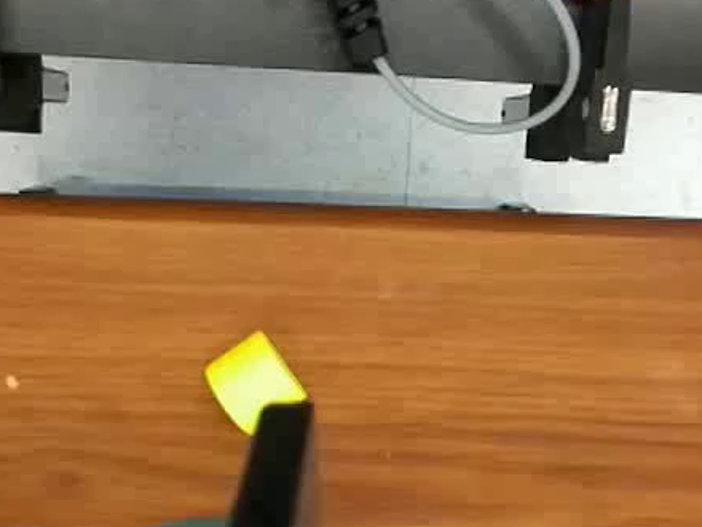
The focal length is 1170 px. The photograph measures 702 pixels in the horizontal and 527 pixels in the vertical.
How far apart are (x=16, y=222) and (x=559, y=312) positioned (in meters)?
0.236

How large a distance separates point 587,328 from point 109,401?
0.216 metres

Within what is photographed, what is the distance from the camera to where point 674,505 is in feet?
1.761

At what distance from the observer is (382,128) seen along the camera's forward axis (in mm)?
1241

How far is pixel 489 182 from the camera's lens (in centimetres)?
125.4

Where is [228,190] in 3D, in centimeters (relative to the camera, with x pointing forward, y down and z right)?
(123.9, -7.5, -12.5)

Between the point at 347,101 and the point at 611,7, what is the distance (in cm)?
76.5

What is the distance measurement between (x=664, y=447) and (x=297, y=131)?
2.506 feet

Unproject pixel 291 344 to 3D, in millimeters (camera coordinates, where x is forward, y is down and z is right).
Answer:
(518, 36, -26)

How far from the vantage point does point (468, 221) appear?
1.703 ft

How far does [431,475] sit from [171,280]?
0.146 metres

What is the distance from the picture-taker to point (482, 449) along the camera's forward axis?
0.531m

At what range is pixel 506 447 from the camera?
1.743ft

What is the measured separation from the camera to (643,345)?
0.525 metres

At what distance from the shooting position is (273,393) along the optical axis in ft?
1.624

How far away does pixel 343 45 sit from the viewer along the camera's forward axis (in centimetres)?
51.8

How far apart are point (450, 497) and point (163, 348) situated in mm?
146

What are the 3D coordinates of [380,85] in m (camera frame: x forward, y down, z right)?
(1.237, -0.186, 0.033)
